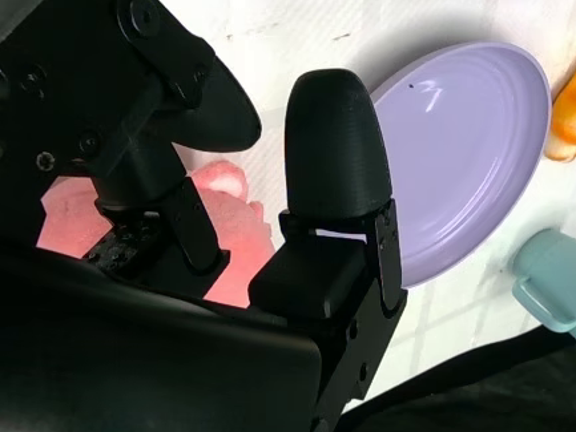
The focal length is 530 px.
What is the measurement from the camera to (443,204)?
0.404 m

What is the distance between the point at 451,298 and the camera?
505mm

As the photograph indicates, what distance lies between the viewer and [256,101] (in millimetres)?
289

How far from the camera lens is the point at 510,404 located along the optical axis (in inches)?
36.91

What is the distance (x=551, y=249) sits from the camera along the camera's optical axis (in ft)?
1.624

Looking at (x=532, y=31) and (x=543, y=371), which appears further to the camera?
(x=543, y=371)

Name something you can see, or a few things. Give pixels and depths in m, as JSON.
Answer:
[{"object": "lilac plate", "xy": [463, 156], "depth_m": 0.383}, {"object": "teal mug", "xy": [570, 287], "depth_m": 0.461}]

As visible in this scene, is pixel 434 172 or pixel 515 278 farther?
pixel 515 278

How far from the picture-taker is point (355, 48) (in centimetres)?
29.9

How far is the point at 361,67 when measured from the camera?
30.7 centimetres

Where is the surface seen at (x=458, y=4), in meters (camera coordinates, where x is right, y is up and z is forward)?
(0.103, 0.129, 0.312)

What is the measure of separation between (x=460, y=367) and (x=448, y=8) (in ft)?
2.692

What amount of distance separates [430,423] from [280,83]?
2.603ft

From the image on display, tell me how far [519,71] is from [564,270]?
23.7 cm

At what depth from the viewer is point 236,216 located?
21.9 cm

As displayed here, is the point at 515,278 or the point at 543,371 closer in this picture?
the point at 515,278

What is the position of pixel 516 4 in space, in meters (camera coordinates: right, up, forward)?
(0.149, 0.138, 0.330)

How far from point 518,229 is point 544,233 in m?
0.042
